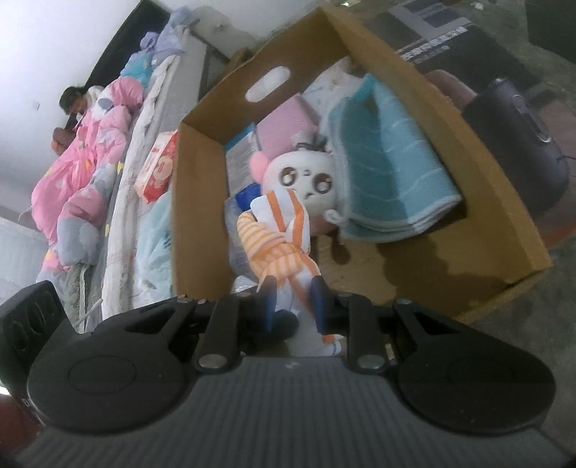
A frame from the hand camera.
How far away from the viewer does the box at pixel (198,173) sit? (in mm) 366
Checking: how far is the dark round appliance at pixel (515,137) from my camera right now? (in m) 0.238
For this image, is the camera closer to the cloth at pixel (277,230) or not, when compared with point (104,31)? yes
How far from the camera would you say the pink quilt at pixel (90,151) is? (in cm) 102.3
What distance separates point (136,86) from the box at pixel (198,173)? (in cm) 105.1
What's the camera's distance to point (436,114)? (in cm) 15.3
